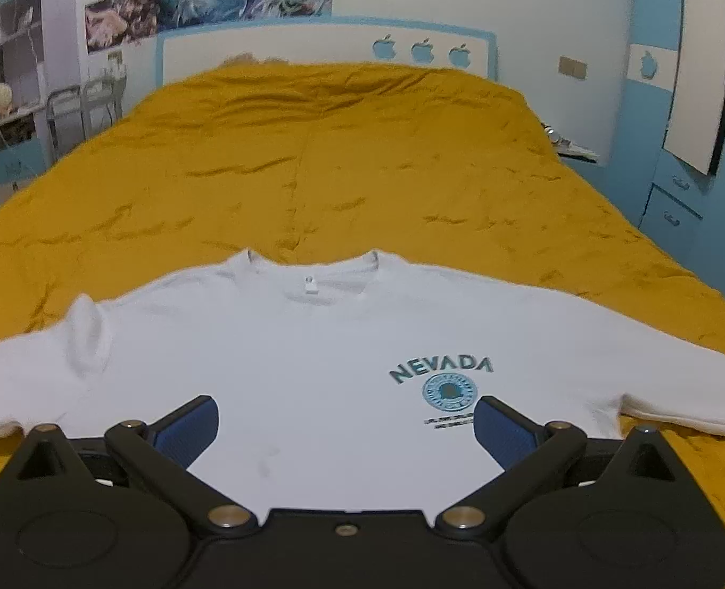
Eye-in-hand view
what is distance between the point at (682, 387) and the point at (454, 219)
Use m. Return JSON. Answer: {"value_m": 0.413}
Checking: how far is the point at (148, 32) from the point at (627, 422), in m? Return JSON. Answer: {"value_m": 1.961}
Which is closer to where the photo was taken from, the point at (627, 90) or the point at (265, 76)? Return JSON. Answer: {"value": "point at (265, 76)"}
